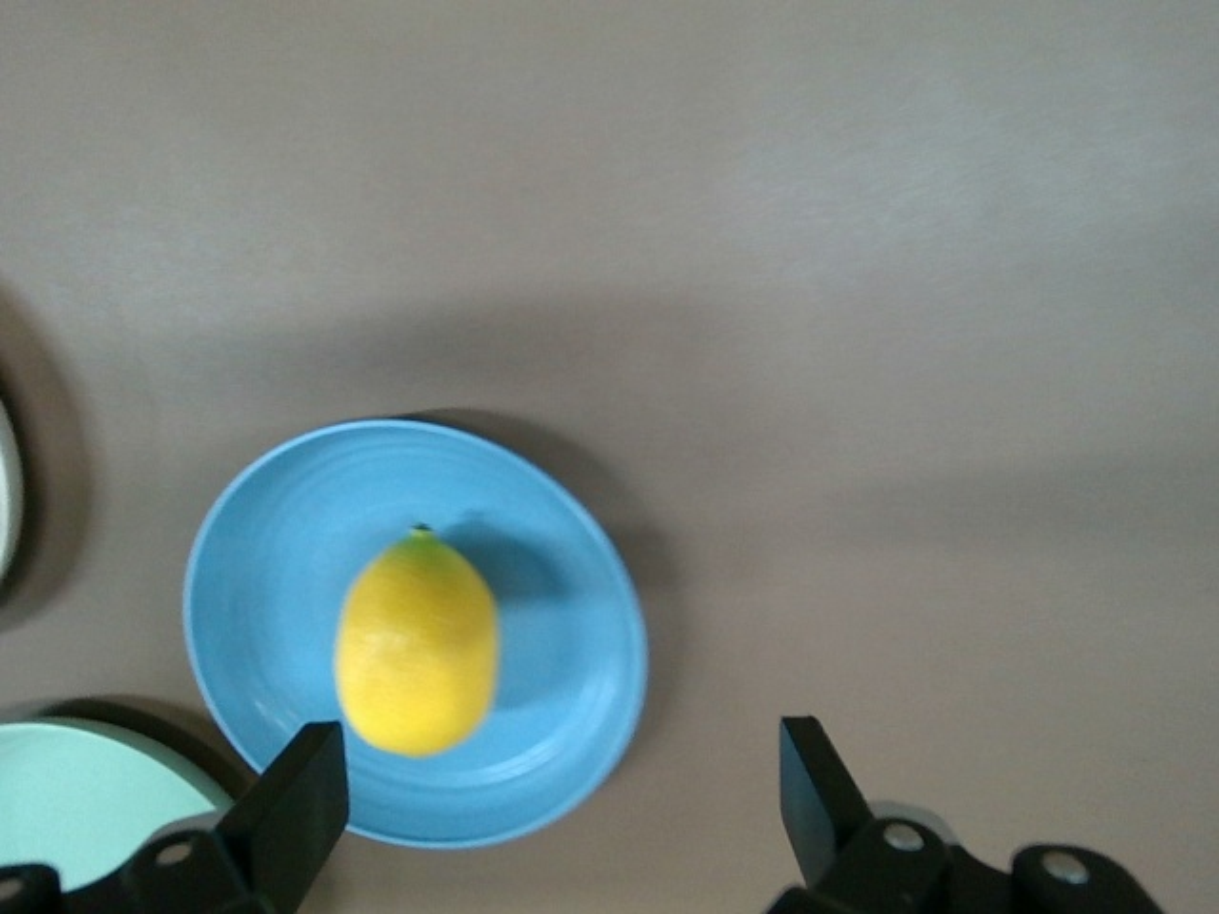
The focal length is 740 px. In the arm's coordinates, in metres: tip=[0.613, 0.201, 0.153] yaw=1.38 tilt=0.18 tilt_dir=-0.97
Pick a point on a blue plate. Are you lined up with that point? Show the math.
Blue plate: pixel (574, 667)
Going straight down, the gripper lands at: (629, 514)
Offset right in the picture ≈ -0.024 m
Offset up in the picture ≈ -0.068 m
Picture right, in the arm's axes = (cos(yaw), sin(yaw)) = (cos(1.38), sin(1.38)) = (0.190, 0.982)
Picture up, in the arm's axes = (-sin(yaw), cos(yaw)) = (-0.982, 0.190)
Move = offset right × picture right + offset up × picture up = -0.024 × (0.190, 0.982) + (-0.068) × (-0.982, 0.190) = (0.062, -0.036) m
Target = tip + move = (0.613, 0.201) + (0.062, -0.036) = (0.675, 0.165) m
Distance to move = √(0.062² + (-0.036)²) = 0.072 m
Lined up (within 0.02 m)? 0.072 ≥ 0.02, so no
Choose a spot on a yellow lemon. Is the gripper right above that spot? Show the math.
Yellow lemon: pixel (418, 642)
Going straight down, the gripper lands at: (629, 514)
Offset right in the picture ≈ -0.072 m
Offset up in the picture ≈ -0.032 m
Picture right, in the arm's axes = (cos(yaw), sin(yaw)) = (cos(1.38), sin(1.38)) = (0.190, 0.982)
Picture up, in the arm's axes = (-sin(yaw), cos(yaw)) = (-0.982, 0.190)
Move = offset right × picture right + offset up × picture up = -0.072 × (0.190, 0.982) + (-0.032) × (-0.982, 0.190) = (0.018, -0.077) m
Target = tip + move = (0.613, 0.201) + (0.018, -0.077) = (0.631, 0.124) m
Distance to move = √(0.018² + (-0.077)²) = 0.079 m
Lined up (within 0.02 m)? 0.079 ≥ 0.02, so no
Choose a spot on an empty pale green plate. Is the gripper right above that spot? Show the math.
Empty pale green plate: pixel (77, 812)
Going straight down, the gripper lands at: (629, 514)
Offset right in the picture ≈ -0.276 m
Offset up in the picture ≈ -0.159 m
Picture right, in the arm's axes = (cos(yaw), sin(yaw)) = (cos(1.38), sin(1.38)) = (0.190, 0.982)
Picture up, in the arm's axes = (-sin(yaw), cos(yaw)) = (-0.982, 0.190)
Move = offset right × picture right + offset up × picture up = -0.276 × (0.190, 0.982) + (-0.159) × (-0.982, 0.190) = (0.104, -0.301) m
Target = tip + move = (0.613, 0.201) + (0.104, -0.301) = (0.717, -0.100) m
Distance to move = √(0.104² + (-0.301)²) = 0.318 m
Lined up (within 0.02 m)? 0.318 ≥ 0.02, so no
